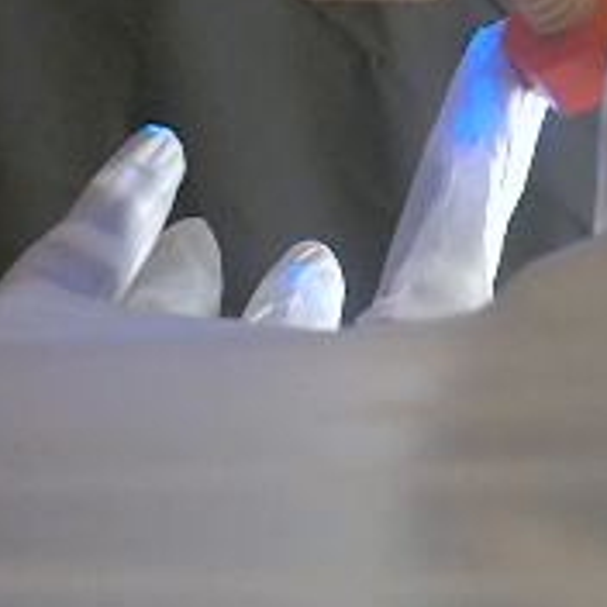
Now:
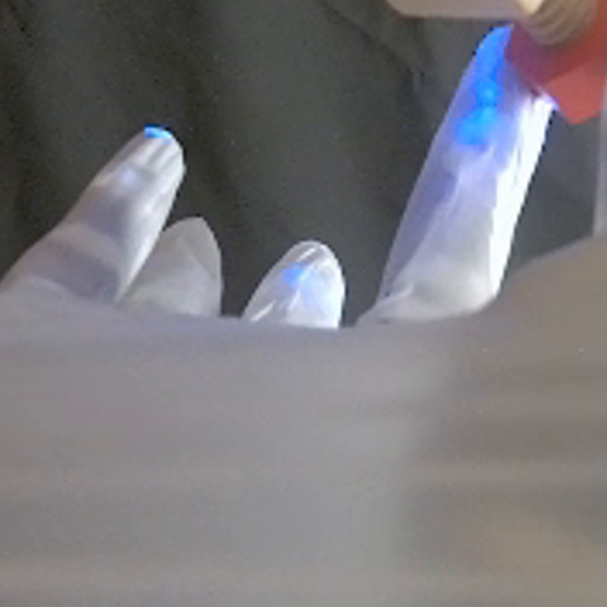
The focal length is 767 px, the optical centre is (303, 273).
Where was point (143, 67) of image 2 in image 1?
[88, 46]
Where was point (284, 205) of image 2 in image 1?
[238, 190]
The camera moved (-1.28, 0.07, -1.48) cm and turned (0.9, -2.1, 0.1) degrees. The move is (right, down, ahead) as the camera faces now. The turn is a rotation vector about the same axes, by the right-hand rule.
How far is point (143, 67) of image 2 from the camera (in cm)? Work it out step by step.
In image 1: (88, 46)
Lens distortion: small, but non-square pixels can throw off triangulation
Depth ≈ 52.1 cm
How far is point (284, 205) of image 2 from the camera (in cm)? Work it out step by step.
In image 1: (238, 190)
Lens distortion: small
Without the rotation = (238, 190) rotated by (-0.9, 2.1, -0.1) degrees = (266, 202)
Shift in x = 266 - 284 = -18 px
Pixels from centre = 266 - 303 = -37 px
Depth = (focal length * move right - pixels from centre * move ahead) / shift = (767 * (-1.28) - (-37) * (-1.48)) / (-18) = (-981.76 - 54.76) / (-18) = -1036.52 / (-18) = 57.6 cm
